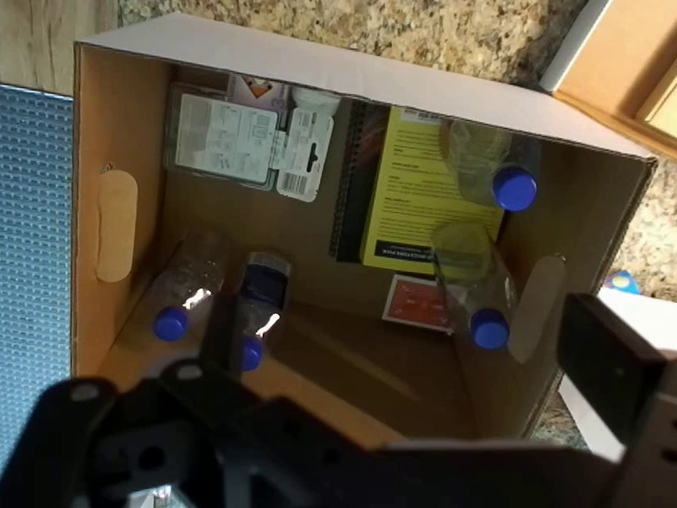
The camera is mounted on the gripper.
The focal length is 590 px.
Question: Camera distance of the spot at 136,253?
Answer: 0.594m.

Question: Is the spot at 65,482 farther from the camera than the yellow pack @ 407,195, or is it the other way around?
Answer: The yellow pack @ 407,195.

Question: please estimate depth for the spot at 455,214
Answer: 0.642m.

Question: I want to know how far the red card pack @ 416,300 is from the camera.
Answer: 0.716m.

